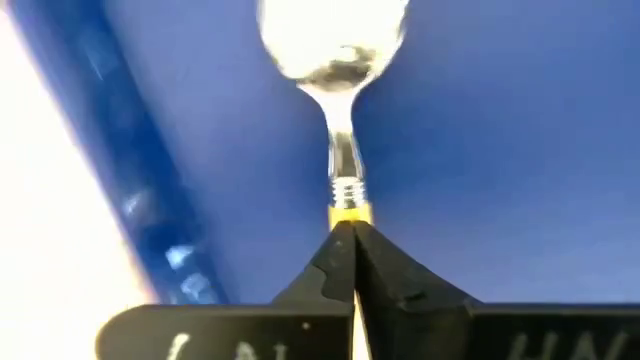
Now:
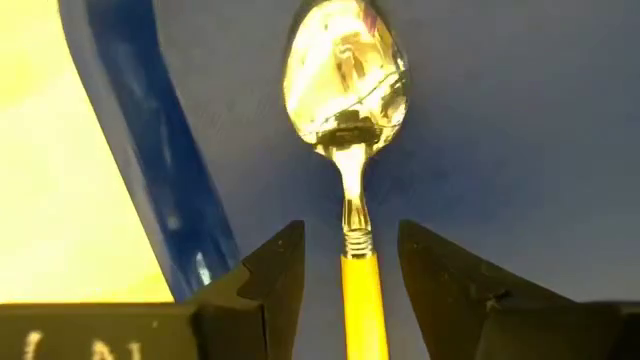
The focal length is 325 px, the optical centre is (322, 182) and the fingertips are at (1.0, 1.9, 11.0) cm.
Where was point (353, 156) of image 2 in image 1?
[339, 96]
